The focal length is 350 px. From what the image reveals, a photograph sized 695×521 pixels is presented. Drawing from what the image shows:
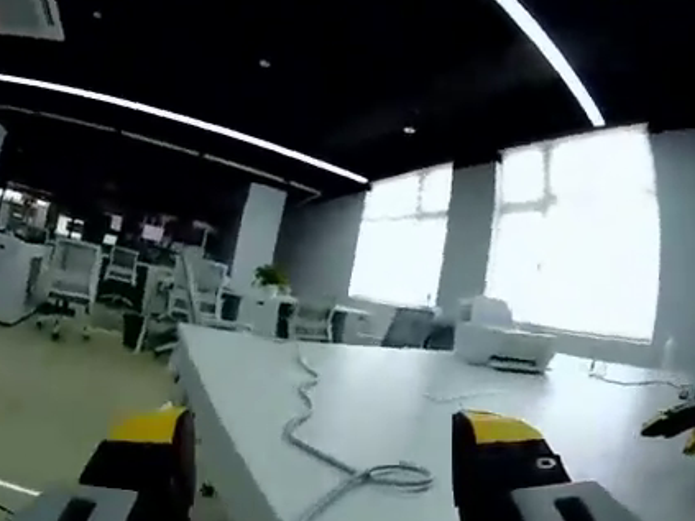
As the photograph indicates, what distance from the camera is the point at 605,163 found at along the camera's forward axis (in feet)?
7.592

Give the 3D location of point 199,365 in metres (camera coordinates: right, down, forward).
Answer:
(-0.274, 0.199, 0.583)

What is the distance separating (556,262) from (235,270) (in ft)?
15.477

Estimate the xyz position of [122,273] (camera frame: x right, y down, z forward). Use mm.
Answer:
(-3284, 207, 4286)

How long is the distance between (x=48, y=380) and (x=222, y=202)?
4809mm

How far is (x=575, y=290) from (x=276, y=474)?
2.939 meters

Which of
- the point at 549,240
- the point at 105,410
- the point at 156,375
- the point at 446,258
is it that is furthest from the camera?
the point at 446,258

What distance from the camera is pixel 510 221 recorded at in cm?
313.3

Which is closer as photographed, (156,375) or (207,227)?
(156,375)

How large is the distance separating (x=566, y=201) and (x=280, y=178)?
4.393 m

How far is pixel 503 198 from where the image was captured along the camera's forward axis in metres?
3.240

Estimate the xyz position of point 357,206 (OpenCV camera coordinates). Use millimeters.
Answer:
(162, -860, 5449)

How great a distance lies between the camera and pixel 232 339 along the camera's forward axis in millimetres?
929

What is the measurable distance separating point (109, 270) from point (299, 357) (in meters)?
4.704

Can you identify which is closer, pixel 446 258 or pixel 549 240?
pixel 549 240

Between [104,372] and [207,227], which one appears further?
[207,227]

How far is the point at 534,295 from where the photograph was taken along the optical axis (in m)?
2.780

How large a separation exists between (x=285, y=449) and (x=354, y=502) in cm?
11.5

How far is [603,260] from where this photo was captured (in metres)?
2.263

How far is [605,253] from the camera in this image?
226.2 centimetres

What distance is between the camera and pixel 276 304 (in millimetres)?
3234

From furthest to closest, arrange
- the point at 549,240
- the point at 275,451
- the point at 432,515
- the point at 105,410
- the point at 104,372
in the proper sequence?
the point at 549,240
the point at 104,372
the point at 105,410
the point at 275,451
the point at 432,515

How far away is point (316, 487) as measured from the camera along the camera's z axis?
27.7 cm
